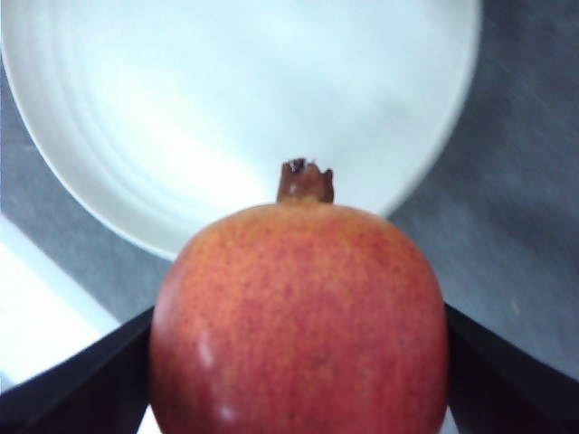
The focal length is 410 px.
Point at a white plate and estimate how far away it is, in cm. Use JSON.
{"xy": [208, 99], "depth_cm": 19.3}
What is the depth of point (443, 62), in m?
0.158
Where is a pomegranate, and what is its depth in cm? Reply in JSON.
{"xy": [299, 316], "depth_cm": 7.8}
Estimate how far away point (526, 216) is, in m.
0.182
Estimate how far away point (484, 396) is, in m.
0.081
